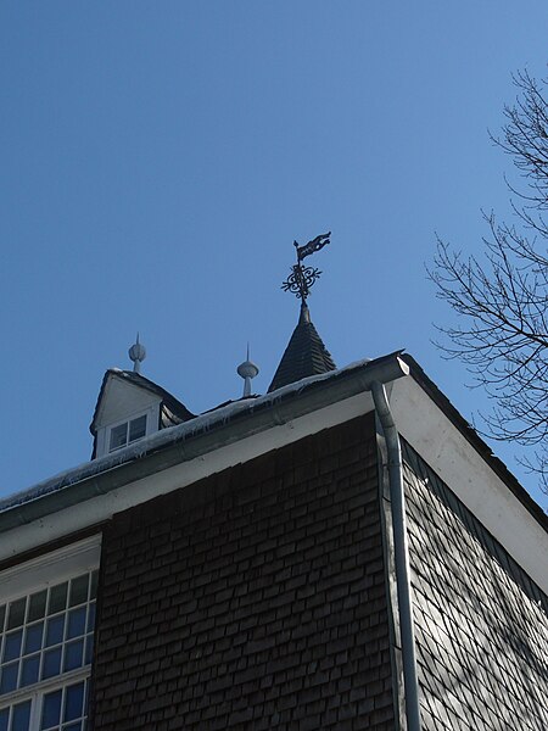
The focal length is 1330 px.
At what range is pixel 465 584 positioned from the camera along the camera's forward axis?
10367 mm

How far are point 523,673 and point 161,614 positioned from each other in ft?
9.99

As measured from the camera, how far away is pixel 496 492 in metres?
11.2

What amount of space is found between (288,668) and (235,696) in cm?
42

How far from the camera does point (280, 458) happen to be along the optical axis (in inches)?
405

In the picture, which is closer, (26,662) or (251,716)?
(251,716)

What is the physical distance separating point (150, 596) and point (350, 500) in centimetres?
172

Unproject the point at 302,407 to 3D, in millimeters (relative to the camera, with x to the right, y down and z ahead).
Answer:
(213, 312, 9914)

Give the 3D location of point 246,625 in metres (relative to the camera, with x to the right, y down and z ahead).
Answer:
(-0.19, 1.83, 9.41)

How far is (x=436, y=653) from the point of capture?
9.14 metres

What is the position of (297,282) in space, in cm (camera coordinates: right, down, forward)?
(35, -123, 1975)

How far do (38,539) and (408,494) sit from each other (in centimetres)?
310

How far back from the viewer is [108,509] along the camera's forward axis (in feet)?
35.2

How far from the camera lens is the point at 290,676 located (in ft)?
29.3

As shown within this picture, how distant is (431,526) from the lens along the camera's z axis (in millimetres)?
10148

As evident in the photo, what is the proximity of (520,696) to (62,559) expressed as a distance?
3.80 meters

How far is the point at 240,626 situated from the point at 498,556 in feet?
9.98

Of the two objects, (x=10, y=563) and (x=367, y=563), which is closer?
(x=367, y=563)

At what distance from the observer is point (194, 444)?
10250mm

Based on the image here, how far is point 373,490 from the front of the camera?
9578 mm
